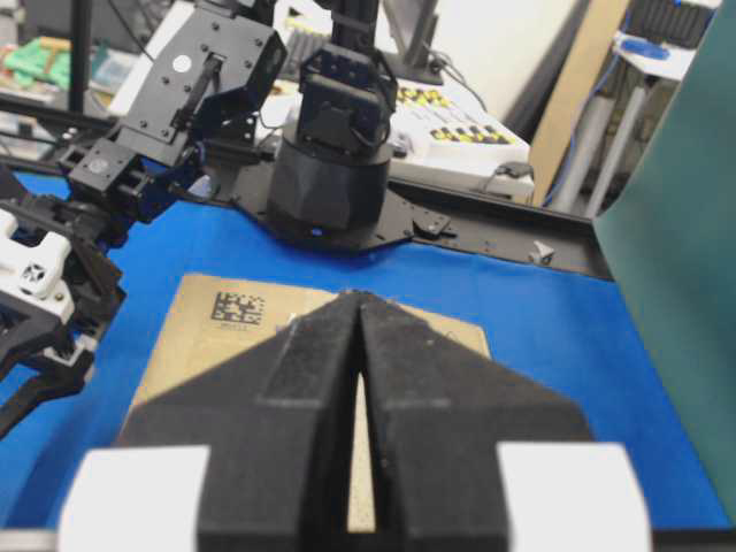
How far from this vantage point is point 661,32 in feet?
9.20

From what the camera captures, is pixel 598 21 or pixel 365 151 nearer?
pixel 365 151

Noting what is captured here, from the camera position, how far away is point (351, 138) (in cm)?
72.9

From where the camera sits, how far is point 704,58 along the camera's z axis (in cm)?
79.5

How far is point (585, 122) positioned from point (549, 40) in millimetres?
333

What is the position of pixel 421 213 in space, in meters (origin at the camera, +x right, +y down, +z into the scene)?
(0.070, -0.088, 0.906)

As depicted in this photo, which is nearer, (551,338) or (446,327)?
(446,327)

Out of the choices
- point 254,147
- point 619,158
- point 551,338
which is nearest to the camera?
point 551,338

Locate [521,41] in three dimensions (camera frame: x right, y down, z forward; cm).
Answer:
(58.7, -90.9, 278.4)

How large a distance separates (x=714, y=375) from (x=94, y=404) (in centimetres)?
50.2

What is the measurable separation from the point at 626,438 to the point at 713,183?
27.6 cm

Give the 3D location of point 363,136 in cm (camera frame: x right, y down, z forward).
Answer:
(0.0, -14.5, 72.5)

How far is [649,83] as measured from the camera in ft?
8.43

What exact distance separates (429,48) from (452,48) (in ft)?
4.26

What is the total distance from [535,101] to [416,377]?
9.708 ft

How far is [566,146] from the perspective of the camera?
2.83m

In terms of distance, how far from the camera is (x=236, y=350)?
0.42 m

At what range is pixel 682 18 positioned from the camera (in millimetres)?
2775

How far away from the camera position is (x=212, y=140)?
0.93m

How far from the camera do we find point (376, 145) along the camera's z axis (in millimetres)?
745

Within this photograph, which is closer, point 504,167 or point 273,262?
point 273,262

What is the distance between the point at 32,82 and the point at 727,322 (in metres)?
2.49

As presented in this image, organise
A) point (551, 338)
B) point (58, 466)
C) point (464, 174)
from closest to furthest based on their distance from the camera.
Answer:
point (58, 466), point (551, 338), point (464, 174)
